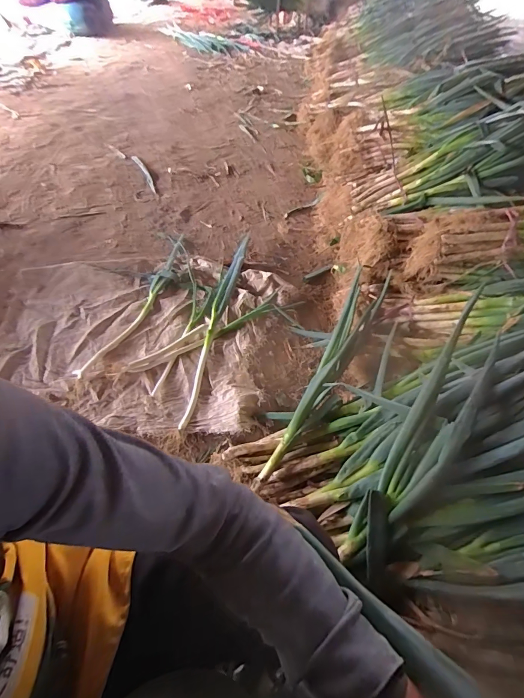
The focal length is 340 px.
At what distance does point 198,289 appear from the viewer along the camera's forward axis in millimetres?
1382

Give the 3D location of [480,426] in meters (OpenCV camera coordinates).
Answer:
(0.486, 0.173, 0.765)

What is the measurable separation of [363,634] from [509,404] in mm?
683

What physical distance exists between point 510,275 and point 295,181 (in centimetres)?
132.9

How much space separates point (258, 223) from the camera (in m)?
1.769

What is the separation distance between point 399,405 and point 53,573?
72.4 centimetres

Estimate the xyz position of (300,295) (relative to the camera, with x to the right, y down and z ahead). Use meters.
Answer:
(0.156, -0.216, 1.380)

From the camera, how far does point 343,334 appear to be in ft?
3.501

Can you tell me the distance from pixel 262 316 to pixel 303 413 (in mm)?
474

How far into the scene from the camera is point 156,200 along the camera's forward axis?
181.9 centimetres

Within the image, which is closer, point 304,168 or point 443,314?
point 443,314

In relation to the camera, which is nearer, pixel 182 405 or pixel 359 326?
pixel 182 405

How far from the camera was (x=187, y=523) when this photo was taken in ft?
0.977

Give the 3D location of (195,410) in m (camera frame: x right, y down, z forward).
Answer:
(-0.199, 0.184, 1.028)

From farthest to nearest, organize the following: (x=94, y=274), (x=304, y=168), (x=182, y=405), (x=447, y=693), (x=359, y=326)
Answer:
(x=304, y=168) > (x=94, y=274) > (x=359, y=326) > (x=182, y=405) > (x=447, y=693)

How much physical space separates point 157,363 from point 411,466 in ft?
2.609

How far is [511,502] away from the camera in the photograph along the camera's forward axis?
26.46 inches

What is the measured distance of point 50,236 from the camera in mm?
1568

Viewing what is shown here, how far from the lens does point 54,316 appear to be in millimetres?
1247

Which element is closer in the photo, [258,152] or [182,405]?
[182,405]

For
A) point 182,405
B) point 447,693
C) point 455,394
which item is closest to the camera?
point 447,693

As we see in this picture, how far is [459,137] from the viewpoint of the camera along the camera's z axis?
53.75 inches

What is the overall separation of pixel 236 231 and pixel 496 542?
1541mm
